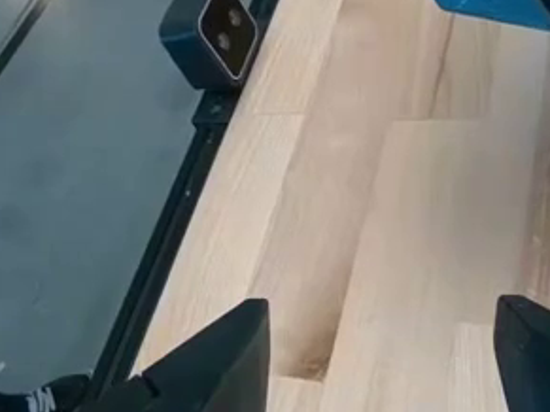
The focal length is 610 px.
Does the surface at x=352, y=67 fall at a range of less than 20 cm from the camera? nope
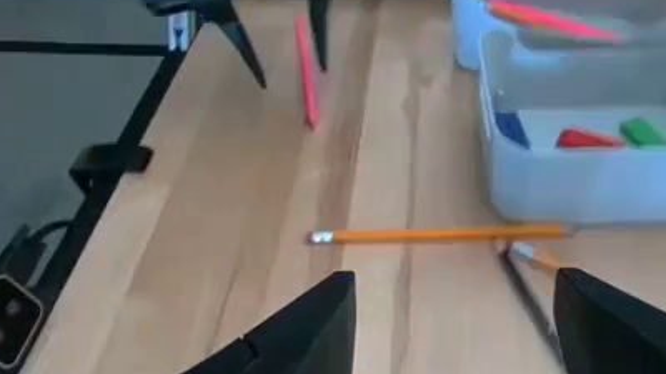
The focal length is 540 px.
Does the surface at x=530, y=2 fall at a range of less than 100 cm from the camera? yep
